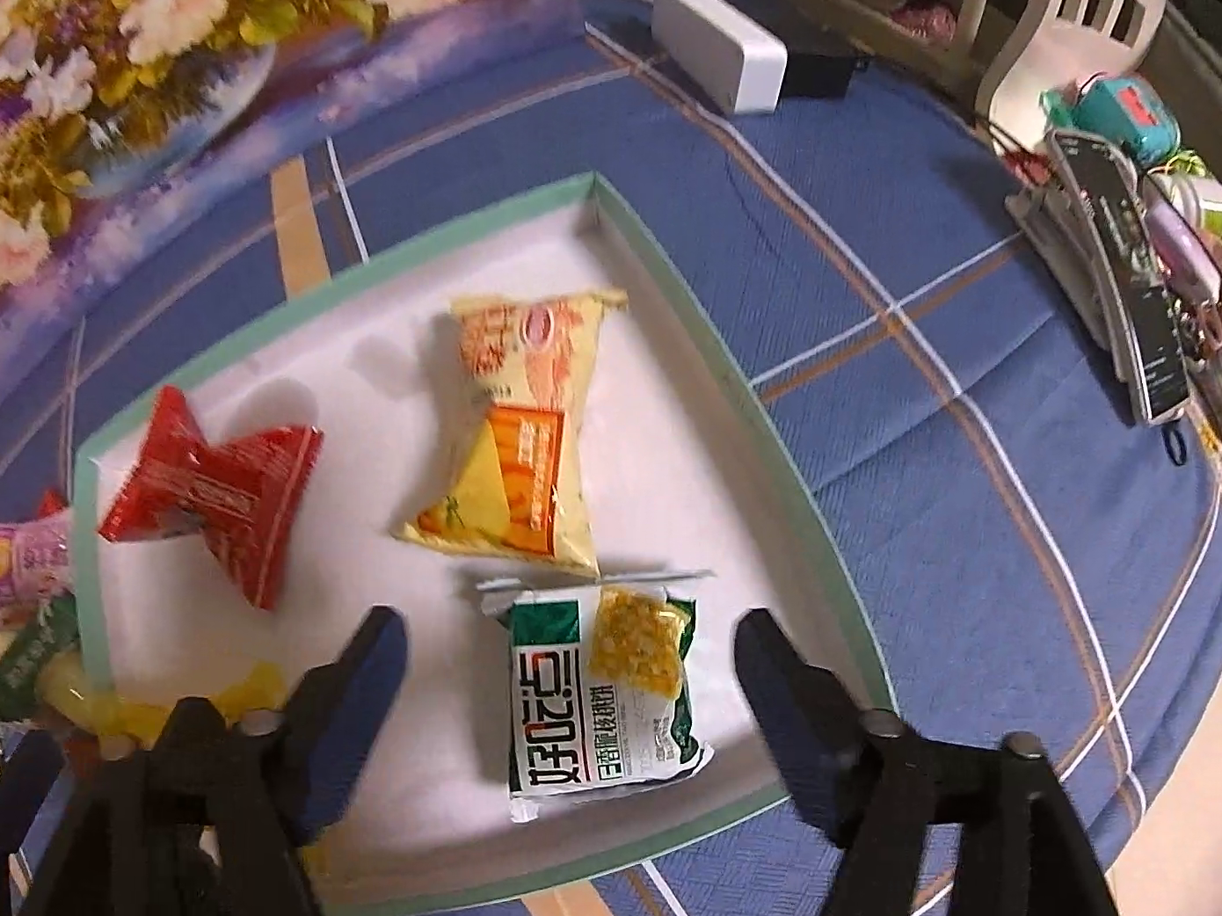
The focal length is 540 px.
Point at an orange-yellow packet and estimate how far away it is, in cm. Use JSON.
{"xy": [521, 439], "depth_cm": 15.4}
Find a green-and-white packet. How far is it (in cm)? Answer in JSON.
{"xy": [609, 702], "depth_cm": 13.8}
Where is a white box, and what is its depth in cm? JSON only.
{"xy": [719, 47], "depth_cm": 22.4}
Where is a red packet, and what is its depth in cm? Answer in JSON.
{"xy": [214, 491], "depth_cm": 16.4}
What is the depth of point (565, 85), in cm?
27.5
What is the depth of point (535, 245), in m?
0.223
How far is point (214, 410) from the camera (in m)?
0.222
